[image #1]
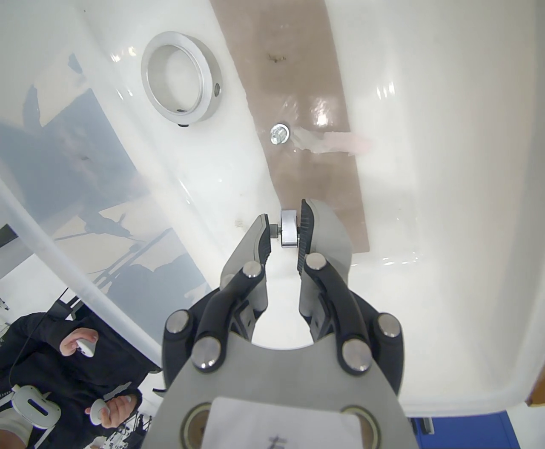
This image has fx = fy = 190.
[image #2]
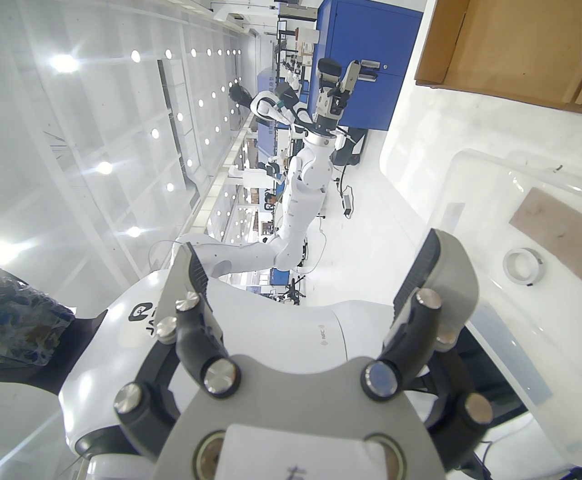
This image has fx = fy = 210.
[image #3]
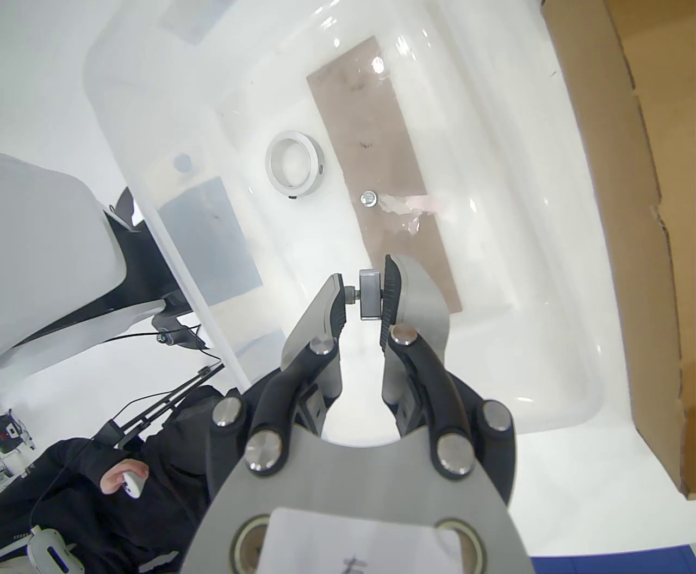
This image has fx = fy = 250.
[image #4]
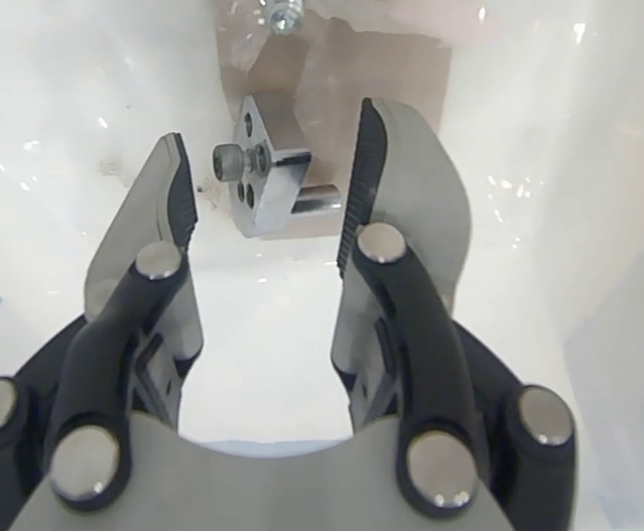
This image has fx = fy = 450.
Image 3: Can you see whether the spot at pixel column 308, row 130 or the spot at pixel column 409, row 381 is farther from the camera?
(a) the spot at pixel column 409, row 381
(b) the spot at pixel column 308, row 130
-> (b) the spot at pixel column 308, row 130
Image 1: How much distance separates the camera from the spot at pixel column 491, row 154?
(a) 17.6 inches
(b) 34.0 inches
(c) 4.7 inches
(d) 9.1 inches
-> (c) 4.7 inches
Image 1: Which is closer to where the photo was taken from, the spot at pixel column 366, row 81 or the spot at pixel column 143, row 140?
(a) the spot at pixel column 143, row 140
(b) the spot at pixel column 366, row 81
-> (b) the spot at pixel column 366, row 81
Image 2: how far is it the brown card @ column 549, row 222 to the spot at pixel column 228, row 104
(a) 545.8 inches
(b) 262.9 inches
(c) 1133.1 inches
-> (b) 262.9 inches
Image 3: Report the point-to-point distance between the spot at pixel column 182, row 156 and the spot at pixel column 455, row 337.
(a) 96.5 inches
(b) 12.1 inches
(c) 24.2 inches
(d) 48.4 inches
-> (b) 12.1 inches
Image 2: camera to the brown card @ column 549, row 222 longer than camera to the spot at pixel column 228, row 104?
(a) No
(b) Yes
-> (a) No
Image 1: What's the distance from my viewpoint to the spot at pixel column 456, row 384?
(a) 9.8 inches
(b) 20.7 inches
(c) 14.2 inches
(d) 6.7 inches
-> (a) 9.8 inches
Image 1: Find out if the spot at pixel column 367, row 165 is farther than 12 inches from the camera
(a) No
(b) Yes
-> (a) No
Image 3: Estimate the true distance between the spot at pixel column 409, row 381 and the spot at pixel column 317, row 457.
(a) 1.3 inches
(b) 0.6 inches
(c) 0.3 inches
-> (a) 1.3 inches
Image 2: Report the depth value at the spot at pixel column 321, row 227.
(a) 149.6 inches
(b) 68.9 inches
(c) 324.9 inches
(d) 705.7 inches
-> (a) 149.6 inches
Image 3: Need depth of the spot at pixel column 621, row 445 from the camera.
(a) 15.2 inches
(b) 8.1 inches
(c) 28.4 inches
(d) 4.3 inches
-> (b) 8.1 inches
